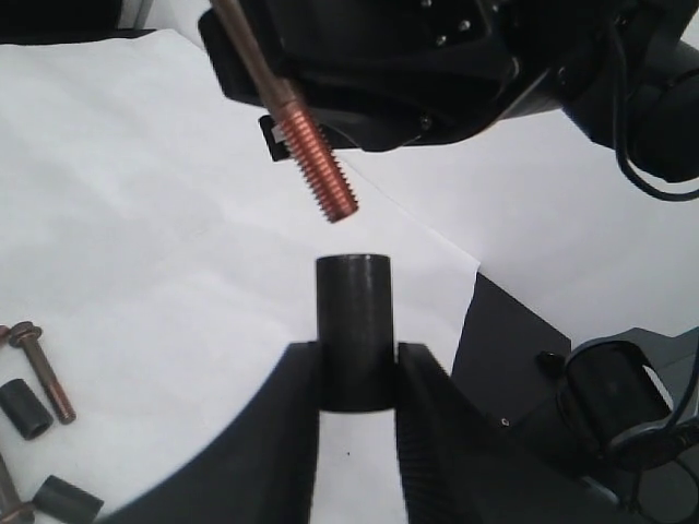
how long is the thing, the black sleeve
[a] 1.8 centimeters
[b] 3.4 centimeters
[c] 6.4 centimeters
[b]
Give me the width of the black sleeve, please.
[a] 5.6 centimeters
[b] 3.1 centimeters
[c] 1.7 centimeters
[c]
